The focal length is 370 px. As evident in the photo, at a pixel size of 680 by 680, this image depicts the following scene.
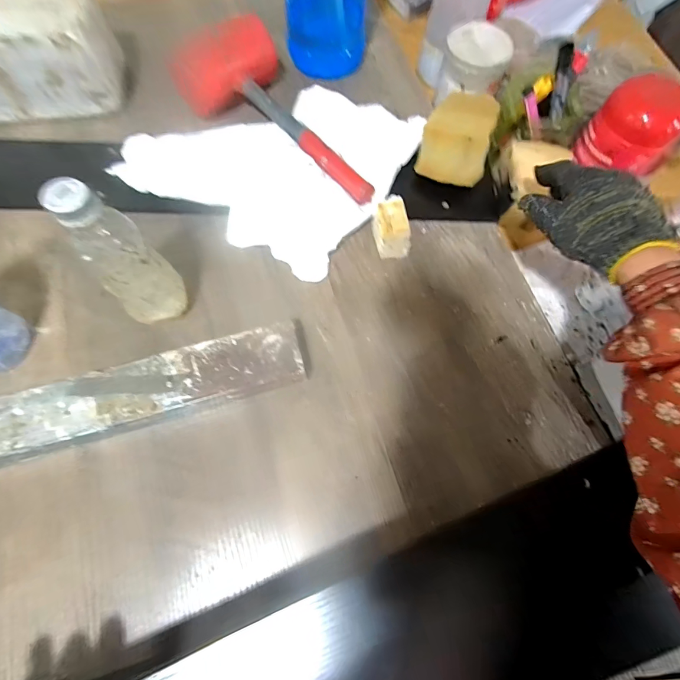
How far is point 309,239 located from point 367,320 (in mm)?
118

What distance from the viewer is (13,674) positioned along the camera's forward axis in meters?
0.296

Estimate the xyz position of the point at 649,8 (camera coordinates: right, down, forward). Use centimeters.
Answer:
(85.8, -91.9, 102.7)

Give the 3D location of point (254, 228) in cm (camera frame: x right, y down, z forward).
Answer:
(-9.9, -12.9, 42.9)

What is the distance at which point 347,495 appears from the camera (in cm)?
34.9

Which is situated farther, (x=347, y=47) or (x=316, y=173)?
(x=347, y=47)

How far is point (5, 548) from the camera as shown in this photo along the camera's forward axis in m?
0.323

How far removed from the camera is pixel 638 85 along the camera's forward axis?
0.392m

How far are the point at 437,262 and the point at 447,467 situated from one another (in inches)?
9.18

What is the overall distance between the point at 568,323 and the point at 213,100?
521 millimetres

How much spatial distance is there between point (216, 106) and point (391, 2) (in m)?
0.396

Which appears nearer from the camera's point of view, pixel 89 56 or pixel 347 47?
pixel 89 56

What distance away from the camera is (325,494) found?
1.147 feet

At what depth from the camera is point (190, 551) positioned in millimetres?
329

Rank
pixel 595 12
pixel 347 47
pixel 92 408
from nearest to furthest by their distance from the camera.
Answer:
1. pixel 92 408
2. pixel 347 47
3. pixel 595 12

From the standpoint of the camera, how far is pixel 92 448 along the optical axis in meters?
0.356

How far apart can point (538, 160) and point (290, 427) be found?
1.378 feet

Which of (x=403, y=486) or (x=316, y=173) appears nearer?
(x=403, y=486)

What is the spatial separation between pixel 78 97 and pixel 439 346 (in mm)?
542

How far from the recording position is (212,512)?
343 millimetres

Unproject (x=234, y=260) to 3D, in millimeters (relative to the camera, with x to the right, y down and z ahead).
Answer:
(-122, -92, 428)

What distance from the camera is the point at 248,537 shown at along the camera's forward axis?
335mm

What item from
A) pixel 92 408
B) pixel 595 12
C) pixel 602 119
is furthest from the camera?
pixel 595 12
